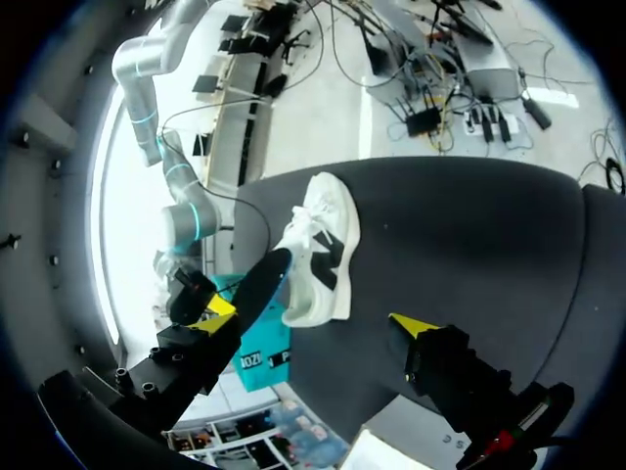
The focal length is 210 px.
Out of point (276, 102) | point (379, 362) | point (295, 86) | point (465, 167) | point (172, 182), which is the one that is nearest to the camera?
point (465, 167)

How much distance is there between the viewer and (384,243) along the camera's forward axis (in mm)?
322

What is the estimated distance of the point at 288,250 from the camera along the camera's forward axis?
322mm

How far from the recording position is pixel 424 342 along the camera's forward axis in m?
0.066

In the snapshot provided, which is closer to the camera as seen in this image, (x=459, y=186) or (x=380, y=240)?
(x=459, y=186)

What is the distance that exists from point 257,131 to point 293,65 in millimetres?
1217

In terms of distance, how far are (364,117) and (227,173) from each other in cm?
251.9

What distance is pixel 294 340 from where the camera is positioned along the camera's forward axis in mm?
554

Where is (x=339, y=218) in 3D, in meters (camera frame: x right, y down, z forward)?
(0.045, -0.036, 0.347)

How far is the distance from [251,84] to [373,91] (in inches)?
129.69

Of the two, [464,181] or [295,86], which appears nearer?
[464,181]

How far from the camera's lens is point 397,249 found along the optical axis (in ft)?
0.990

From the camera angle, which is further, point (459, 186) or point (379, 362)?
point (379, 362)

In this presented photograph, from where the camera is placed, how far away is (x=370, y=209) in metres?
0.345

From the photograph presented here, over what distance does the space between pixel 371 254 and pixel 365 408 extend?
34.7cm

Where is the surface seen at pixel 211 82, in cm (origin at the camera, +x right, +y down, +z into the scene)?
(-154.1, -238.7, 216.9)

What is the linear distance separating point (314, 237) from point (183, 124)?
333.7cm

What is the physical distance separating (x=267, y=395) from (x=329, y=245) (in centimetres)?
332.4

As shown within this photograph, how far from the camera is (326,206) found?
339 millimetres

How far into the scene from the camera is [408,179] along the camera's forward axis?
28.2 centimetres

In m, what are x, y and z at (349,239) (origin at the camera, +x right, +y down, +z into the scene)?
(0.063, -0.001, 0.354)

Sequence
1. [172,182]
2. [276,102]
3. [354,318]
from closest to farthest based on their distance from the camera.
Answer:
[354,318], [172,182], [276,102]

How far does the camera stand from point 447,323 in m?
0.228
